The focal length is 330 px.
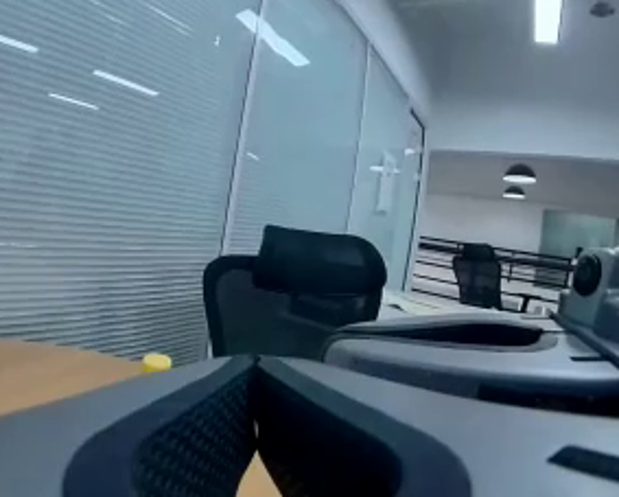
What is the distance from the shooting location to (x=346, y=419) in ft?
0.245

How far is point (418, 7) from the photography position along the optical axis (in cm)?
275.1

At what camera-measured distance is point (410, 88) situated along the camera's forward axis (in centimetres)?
290.4

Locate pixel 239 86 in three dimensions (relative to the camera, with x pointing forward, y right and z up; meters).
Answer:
(1.122, -0.252, 0.606)

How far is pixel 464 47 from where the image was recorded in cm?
335.4

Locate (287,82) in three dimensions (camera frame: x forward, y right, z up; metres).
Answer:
(1.361, -0.083, 0.742)

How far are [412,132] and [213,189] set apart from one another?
9.061 ft

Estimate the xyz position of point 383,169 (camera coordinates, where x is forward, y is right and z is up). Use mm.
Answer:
(2630, 611, 624)

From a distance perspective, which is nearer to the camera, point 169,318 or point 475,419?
point 475,419

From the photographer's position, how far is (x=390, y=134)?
2.670m

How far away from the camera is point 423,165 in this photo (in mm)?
3753

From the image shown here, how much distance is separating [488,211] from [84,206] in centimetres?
499.0

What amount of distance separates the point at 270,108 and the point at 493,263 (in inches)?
100.13

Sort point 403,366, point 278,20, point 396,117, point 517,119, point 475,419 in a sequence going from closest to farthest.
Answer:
point 475,419 < point 403,366 < point 278,20 < point 396,117 < point 517,119

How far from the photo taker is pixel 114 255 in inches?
33.36

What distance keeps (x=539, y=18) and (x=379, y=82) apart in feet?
4.520

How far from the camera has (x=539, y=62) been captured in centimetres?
311.0

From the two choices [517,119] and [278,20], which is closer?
[278,20]

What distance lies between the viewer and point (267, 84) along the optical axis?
1.254 meters

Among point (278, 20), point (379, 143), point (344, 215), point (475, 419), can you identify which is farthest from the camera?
point (379, 143)

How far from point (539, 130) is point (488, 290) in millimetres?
1933

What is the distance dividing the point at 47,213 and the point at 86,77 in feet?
1.208

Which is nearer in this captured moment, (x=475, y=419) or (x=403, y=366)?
(x=475, y=419)
